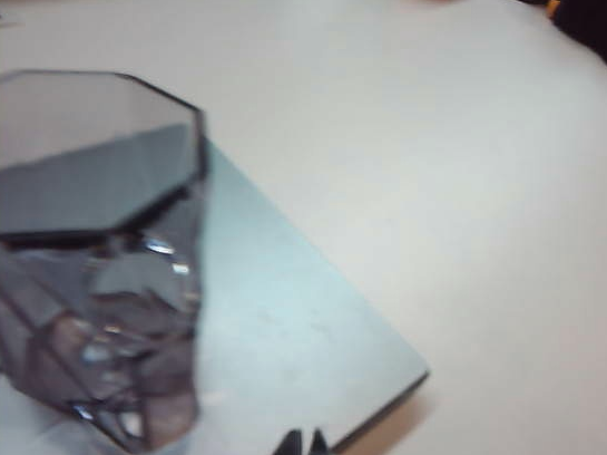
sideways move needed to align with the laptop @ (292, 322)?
0.9 inches to the left
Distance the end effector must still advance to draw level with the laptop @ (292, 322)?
5.0 inches
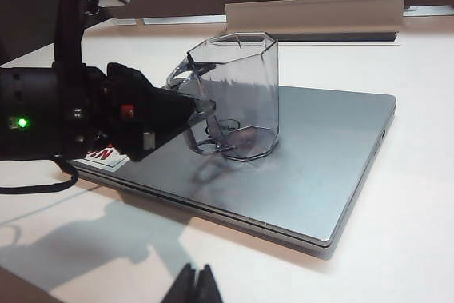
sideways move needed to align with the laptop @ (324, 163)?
3.5 inches to the right
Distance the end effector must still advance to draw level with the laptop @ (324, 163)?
8.1 inches
